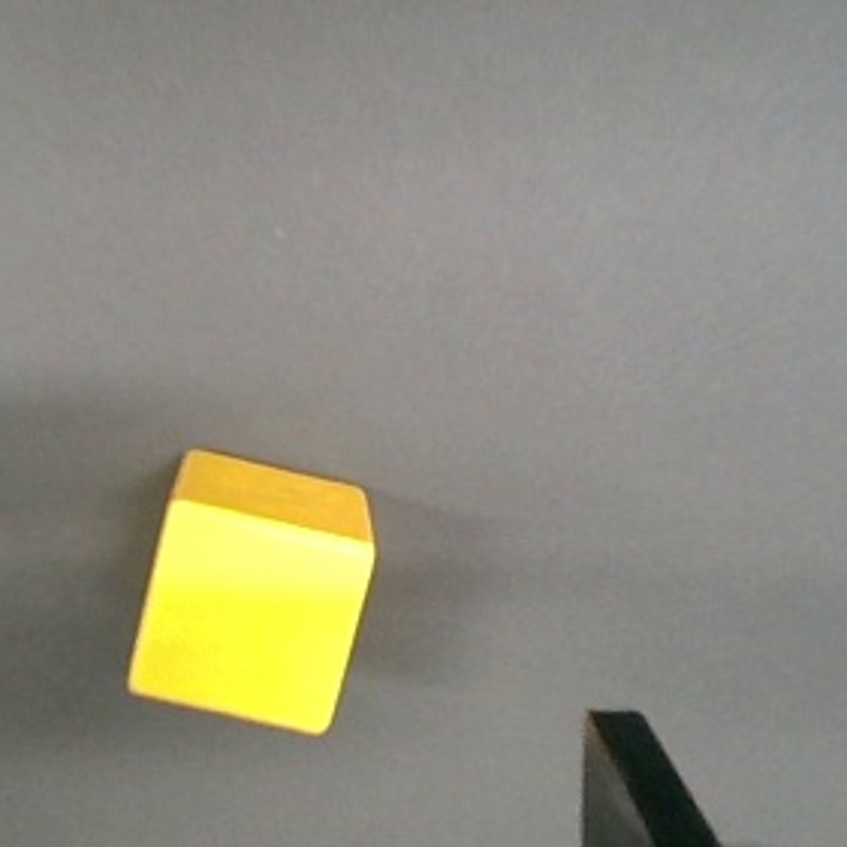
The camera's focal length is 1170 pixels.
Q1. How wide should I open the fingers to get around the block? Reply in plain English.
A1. For the block, the width is 50 millimetres.

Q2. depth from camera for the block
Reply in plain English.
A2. The block is at a depth of 272 millimetres.

